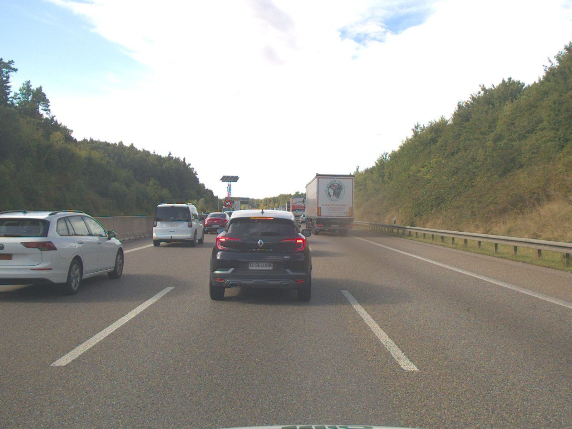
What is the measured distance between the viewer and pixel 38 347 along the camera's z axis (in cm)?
655

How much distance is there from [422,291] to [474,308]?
79.6 inches

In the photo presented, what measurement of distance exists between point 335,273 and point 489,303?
5.42 metres

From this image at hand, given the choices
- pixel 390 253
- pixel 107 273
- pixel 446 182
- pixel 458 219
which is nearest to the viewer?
pixel 107 273

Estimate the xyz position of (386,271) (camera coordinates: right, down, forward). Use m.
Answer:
(2.68, 1.46, 15.38)

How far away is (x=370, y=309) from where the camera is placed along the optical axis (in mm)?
9431

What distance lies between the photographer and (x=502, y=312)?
921cm

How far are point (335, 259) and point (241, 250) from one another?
33.2 feet

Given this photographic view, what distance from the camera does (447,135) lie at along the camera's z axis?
74133 mm

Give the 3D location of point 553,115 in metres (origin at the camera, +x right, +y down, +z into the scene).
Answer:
(20.74, -7.32, 44.34)

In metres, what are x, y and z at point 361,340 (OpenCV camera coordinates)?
(0.92, 1.46, 7.00)

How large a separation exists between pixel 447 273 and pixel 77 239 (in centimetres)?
938

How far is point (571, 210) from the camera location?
26.5 m

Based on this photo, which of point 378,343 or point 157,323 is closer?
point 378,343

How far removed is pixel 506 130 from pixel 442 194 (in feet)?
25.4

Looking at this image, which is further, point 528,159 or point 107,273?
point 528,159

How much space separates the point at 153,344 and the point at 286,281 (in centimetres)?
317

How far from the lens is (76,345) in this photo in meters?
6.63

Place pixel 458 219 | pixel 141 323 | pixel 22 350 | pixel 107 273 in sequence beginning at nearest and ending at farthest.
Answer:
1. pixel 22 350
2. pixel 141 323
3. pixel 107 273
4. pixel 458 219

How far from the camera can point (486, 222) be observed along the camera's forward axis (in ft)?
115

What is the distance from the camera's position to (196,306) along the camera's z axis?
9450mm

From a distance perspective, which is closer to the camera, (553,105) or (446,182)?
(553,105)

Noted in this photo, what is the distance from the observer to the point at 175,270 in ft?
49.9
